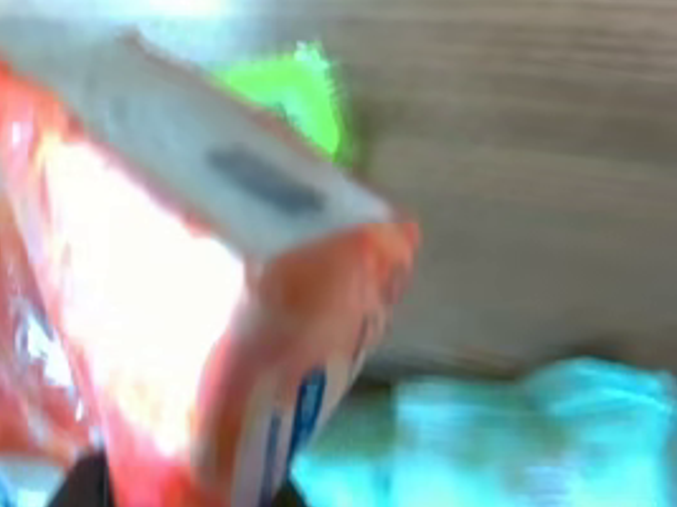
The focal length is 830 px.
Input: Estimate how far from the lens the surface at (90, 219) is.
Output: The distance from the camera to the surface at (90, 219) is 7.4 centimeters.
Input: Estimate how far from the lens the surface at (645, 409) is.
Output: The distance from the camera to the surface at (645, 409) is 16.9 centimeters.
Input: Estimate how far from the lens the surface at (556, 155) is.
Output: The distance from the camera to the surface at (556, 155) is 17.4 centimeters.
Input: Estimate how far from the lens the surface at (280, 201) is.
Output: The distance from the camera to the surface at (280, 201) is 7.4 centimeters.
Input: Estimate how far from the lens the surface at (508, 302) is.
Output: The distance from the camera to the surface at (508, 302) is 18.3 centimeters.
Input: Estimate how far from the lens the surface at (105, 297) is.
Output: The distance from the camera to the surface at (105, 297) is 7.4 centimeters.
